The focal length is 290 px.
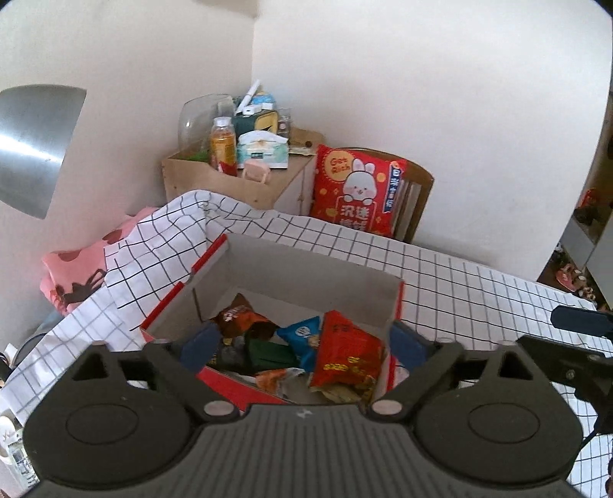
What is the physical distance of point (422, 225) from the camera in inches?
48.73

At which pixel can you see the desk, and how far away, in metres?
[479, 284], 0.546 metres

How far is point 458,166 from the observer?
1.034m

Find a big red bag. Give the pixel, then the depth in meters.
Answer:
(345,360), 0.317 meters

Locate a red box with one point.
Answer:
(245, 377)

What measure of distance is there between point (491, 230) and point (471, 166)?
0.337 m

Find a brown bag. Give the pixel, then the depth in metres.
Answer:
[240,318], 0.373 metres

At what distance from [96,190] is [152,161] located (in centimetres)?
20.0

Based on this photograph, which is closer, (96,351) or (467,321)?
(96,351)

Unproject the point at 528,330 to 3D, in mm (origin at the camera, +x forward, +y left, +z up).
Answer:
(441, -462, -154)

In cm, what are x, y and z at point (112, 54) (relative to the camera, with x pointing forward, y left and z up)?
(40.8, 42.4, 44.6)

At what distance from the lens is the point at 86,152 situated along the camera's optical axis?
0.456m

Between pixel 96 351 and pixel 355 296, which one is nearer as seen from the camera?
pixel 96 351

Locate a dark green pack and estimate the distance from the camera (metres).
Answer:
[270,353], 0.358 metres

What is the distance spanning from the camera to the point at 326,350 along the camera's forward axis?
1.101ft

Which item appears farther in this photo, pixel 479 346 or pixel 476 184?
pixel 476 184

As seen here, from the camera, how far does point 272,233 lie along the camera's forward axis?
623 millimetres

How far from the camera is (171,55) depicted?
582 millimetres

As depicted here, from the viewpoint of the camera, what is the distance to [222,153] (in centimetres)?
66.8

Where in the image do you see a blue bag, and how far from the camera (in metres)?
(303,337), 0.379 metres

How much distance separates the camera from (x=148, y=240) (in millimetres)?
531

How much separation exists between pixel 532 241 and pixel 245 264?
1379 mm

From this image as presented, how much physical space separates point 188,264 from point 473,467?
0.534 meters
